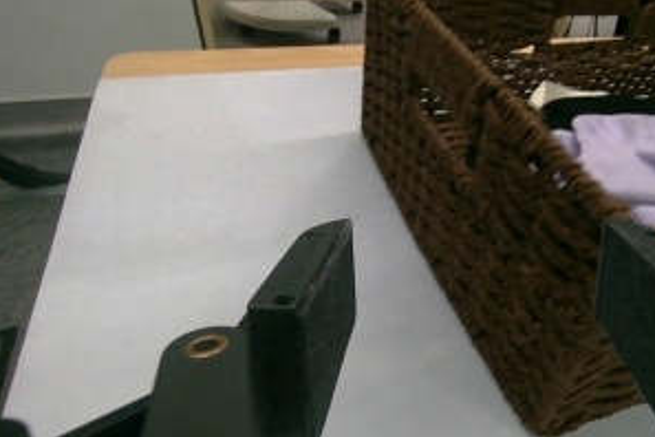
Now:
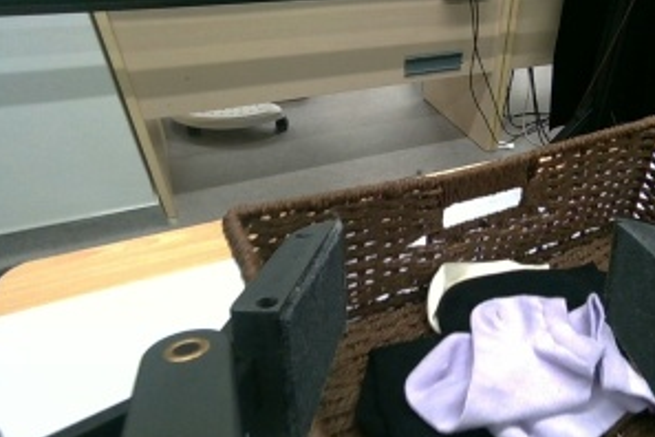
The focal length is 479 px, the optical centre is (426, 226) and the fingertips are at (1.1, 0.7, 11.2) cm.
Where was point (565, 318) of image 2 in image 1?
out of view
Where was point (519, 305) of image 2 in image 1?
[620, 121]
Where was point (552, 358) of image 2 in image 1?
out of view
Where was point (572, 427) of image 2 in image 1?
out of view
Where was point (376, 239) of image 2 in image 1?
[488, 34]
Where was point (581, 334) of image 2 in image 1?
out of view
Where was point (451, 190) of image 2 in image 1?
out of view
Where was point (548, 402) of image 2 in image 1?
[650, 191]
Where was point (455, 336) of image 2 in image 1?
[560, 131]
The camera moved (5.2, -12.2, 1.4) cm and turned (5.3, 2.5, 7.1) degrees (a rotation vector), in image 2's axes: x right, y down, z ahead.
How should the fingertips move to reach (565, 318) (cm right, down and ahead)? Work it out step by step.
In image 1: out of view, so can't triangulate
Depth: about 34.1 cm
Right of the camera = (x - centre x) * depth / focal length = (565 - 426) * 34.1 / 479 = 9.9 cm
Down from the camera = (y - centre y) * depth / focal length = (318 - 226) * 34.1 / 479 = 6.5 cm
From the fingertips = (right, down, depth) - fingertips = (9.9, 6.5, 34.1) - (1.1, 0.7, 11.2) = (8.8, 5.8, 22.9) cm
Is that point where the fingertips would close? no
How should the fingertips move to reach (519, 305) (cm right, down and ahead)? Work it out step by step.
In image 1: (620, 121)
Lens distortion: small
Without the rotation = (620, 121) rotated by (-5.3, -2.5, -7.1) degrees = (582, 147)
Disparity in y = 147 - 305 = -158 px
Pixels from centre = 147 - 226 = -79 px
Depth = (focal length * move down - pixels from centre * move ahead) / disparity = (479 * (-12.2) - (-79) * 1.4) / (-158) = (-5843.8 - (-110.6)) / (-158) = -5733.2 / (-158) = 36.3 cm
Right of the camera = (x - centre x) * depth / focal length = (519 - 426) * 36.3 / 479 = 7.0 cm
Down from the camera = (y - centre y) * depth / focal length = (305 - 226) * 36.3 / 479 = 6.0 cm
From the fingertips = (right, down, depth) - fingertips = (7.0, 6.0, 36.3) - (1.1, 0.7, 11.2) = (5.9, 5.3, 25.1) cm
Is that point where the fingertips would close? no
